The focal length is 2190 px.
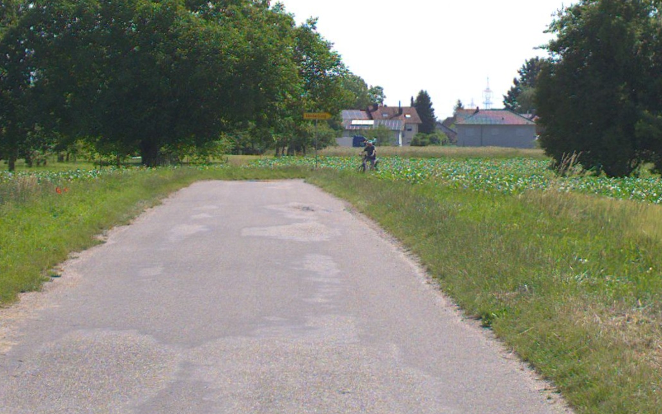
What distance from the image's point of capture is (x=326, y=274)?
21.2 metres

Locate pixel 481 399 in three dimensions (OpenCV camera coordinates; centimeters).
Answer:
(81, 103, 1180)

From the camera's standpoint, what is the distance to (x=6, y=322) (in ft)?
53.5

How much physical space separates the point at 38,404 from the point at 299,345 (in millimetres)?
3185

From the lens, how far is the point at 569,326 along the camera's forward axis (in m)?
14.8

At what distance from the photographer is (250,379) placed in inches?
491

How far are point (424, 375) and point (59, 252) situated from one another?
10702mm

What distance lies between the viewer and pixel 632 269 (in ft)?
60.2

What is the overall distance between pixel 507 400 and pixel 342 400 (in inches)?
35.5

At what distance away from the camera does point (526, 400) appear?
11.8m

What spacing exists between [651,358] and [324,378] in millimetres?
1919

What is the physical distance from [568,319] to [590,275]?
190 centimetres

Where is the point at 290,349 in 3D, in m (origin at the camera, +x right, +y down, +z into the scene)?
(-0.26, 0.91, 14.19)

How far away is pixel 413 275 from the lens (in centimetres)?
2121

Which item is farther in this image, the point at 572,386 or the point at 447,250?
the point at 447,250

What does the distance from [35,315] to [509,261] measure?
4.87 meters

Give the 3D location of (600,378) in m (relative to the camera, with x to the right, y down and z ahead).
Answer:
(1.47, 0.93, 11.95)

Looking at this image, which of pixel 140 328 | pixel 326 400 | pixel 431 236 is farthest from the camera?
pixel 431 236

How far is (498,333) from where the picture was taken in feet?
51.1

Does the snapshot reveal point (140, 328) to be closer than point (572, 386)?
No

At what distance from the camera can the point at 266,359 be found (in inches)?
536

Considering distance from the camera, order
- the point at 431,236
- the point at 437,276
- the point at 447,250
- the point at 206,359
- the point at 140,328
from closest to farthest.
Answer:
the point at 206,359
the point at 140,328
the point at 437,276
the point at 447,250
the point at 431,236

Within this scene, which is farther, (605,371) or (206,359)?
(206,359)
